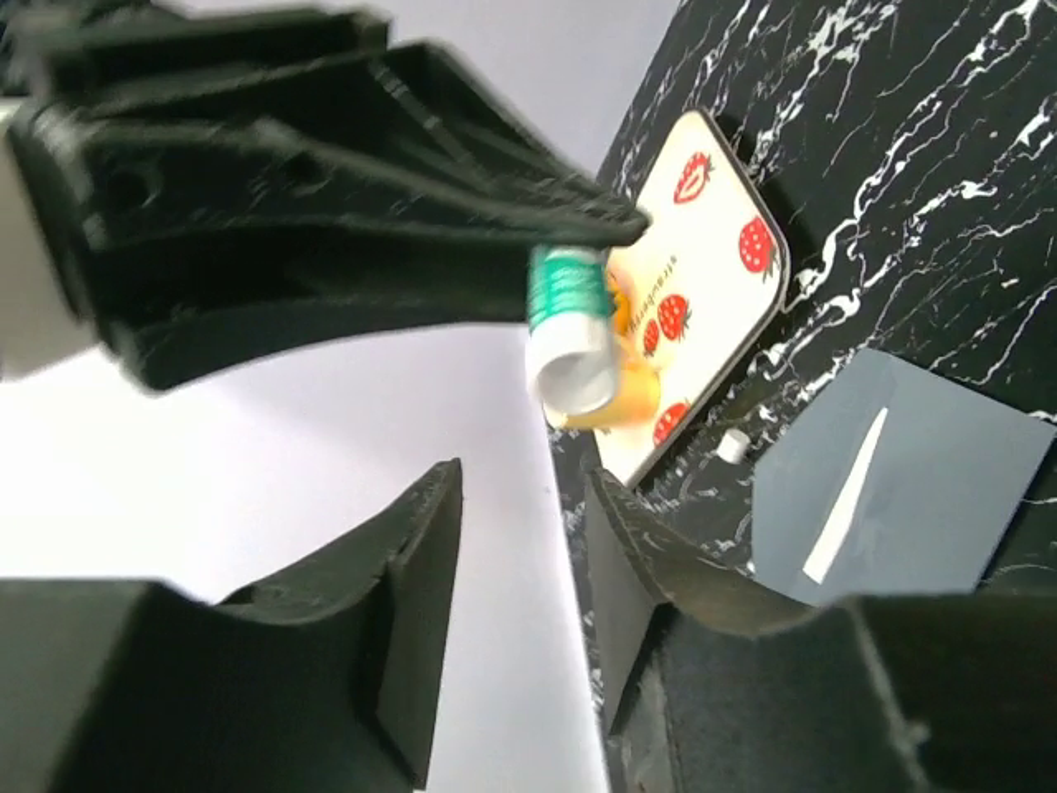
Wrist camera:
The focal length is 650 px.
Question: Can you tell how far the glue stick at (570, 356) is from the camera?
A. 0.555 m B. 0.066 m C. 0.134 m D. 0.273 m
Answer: C. 0.134 m

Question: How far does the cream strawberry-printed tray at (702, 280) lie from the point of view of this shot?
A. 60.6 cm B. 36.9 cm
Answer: A. 60.6 cm

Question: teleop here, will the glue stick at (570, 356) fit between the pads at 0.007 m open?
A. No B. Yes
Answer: A. No

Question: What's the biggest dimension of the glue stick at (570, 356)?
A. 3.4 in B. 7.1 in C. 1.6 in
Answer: C. 1.6 in

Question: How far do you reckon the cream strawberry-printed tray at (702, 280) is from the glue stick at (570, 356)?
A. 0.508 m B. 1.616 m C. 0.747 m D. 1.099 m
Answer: A. 0.508 m

